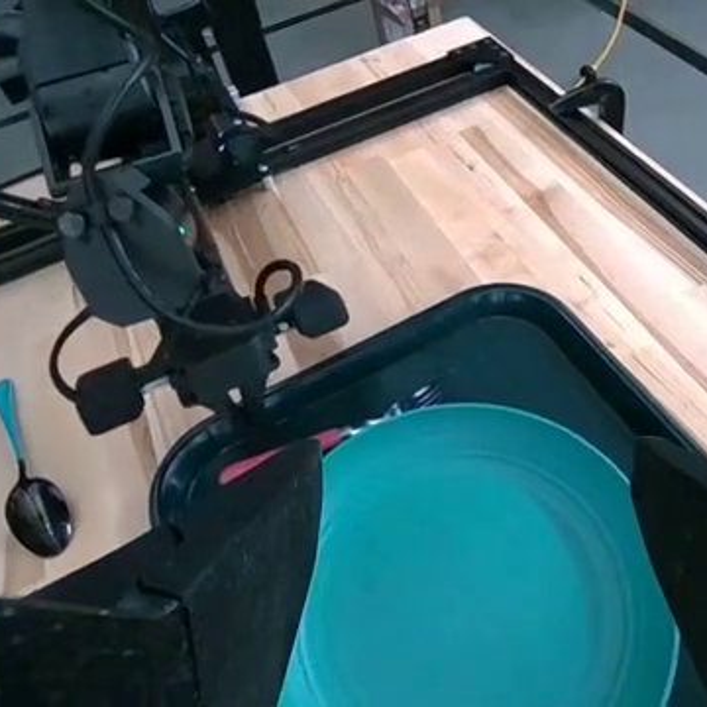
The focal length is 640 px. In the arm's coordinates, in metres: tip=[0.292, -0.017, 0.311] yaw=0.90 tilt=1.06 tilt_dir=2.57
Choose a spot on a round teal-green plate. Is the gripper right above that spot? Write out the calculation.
Round teal-green plate: at (488, 605)
Spot straight below the gripper: below the picture
Offset right in the picture ≈ -0.020 m
Offset up in the picture ≈ 0.076 m
Picture right, in the arm's axes = (cos(yaw), sin(yaw)) = (cos(0.90), sin(0.90)) = (0.622, 0.783)
Picture up, in the arm's axes = (-sin(yaw), cos(yaw)) = (-0.783, 0.622)
Move = offset right * picture right + offset up * picture up = -0.020 * (0.622, 0.783) + 0.076 * (-0.783, 0.622) = (-0.072, 0.032) m
Goal = tip + move = (0.292, -0.017) + (-0.072, 0.032) = (0.220, 0.015) m
Length of the move = sqrt((-0.072)^2 + 0.032^2) = 0.079 m
Lined up (within 0.02 m)? 0.079 >= 0.02, so no
